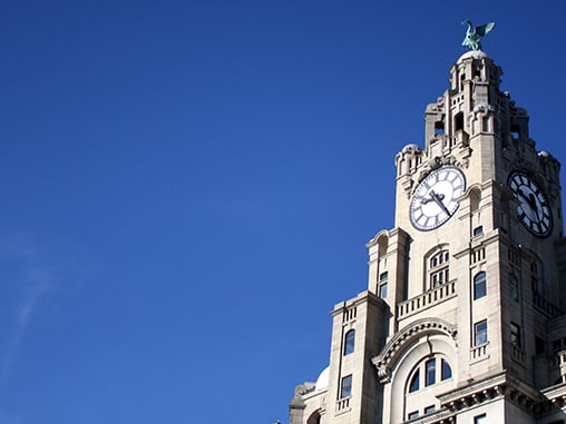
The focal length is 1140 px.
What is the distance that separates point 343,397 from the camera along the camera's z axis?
74.9 m

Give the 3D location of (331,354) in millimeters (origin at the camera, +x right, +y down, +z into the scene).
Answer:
(3334, 9792, 78123)

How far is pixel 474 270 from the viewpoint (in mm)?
72694

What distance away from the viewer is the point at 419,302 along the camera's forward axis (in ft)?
250

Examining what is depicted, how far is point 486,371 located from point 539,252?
1491 cm

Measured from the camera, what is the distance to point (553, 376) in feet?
222

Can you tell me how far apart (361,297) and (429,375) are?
800 cm

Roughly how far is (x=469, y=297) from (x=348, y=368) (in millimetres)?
10058

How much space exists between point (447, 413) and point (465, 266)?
10.4m

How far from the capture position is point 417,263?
7973 centimetres

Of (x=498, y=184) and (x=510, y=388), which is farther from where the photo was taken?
(x=498, y=184)

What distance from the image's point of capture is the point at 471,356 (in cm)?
6851

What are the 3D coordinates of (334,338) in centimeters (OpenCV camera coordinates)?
(360, 880, 7881)

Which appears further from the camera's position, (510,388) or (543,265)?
(543,265)

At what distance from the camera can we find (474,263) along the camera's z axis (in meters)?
73.0

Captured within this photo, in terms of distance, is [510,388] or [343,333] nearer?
[510,388]

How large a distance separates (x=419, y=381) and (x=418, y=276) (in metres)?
8.51

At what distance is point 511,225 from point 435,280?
6.42 meters

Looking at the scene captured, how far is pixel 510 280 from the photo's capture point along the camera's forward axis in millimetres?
71403

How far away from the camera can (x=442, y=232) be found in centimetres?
7962

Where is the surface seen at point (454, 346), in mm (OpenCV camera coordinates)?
(10743, 8463, 71504)
